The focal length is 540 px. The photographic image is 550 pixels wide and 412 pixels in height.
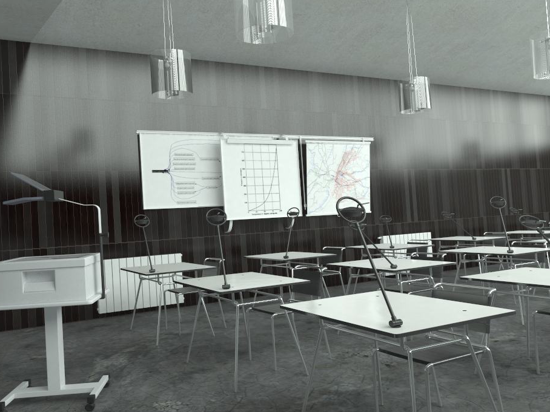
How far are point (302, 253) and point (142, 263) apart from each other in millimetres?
1967

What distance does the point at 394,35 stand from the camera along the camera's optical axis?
7620 mm

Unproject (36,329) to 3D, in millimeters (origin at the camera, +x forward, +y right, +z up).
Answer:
(5887, -2631, -1360)

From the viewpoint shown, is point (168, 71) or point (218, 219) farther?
point (168, 71)

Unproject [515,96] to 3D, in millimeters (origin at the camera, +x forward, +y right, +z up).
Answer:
(10480, 4658, 2128)

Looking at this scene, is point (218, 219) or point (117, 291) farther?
point (117, 291)

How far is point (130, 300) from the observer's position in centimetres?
646

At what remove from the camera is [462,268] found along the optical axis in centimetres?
947

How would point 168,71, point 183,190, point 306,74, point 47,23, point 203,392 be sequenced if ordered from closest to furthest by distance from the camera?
point 203,392, point 168,71, point 47,23, point 183,190, point 306,74

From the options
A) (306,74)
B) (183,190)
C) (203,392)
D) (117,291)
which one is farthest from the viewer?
(306,74)

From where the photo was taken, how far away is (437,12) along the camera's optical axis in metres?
7.27

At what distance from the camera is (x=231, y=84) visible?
7400 millimetres

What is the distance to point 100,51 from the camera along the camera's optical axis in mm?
6530

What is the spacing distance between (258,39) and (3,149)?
379 cm

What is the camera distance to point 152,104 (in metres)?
6.80

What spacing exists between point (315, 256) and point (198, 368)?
2.15 m

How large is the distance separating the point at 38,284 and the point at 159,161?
3.67 meters

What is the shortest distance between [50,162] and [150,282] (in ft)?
6.06

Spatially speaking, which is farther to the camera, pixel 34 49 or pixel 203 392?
pixel 34 49

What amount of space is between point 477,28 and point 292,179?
3.53m

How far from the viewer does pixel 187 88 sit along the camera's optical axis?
15.4 ft

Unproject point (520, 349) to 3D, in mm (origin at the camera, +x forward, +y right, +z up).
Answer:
(4157, 1875, -1100)

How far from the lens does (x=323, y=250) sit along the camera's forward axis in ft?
21.7
